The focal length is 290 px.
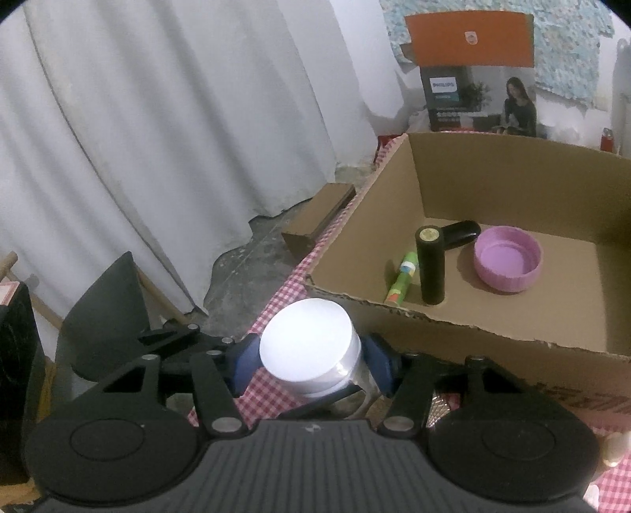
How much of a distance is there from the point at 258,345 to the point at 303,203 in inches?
50.18

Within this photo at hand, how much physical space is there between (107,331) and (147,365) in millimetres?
615

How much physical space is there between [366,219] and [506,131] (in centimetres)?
100.6

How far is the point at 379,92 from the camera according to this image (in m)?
1.257

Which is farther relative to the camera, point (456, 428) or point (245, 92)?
point (245, 92)

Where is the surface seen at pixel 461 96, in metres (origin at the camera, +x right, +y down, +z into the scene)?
(0.529, -0.601, 0.816)

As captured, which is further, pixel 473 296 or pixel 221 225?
pixel 221 225

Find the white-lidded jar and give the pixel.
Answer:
(312, 351)

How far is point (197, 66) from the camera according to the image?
814 mm

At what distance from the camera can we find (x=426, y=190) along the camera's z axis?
0.309 metres

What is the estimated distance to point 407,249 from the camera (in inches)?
11.55

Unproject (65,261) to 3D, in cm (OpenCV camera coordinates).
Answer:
(-77.2, -1.6, 68.2)

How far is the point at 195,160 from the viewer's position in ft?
3.206

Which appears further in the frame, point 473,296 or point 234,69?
point 234,69

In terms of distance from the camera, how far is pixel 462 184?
0.911 feet

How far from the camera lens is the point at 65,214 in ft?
2.149

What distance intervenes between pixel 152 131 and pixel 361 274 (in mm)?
946

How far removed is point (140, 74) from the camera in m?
0.703
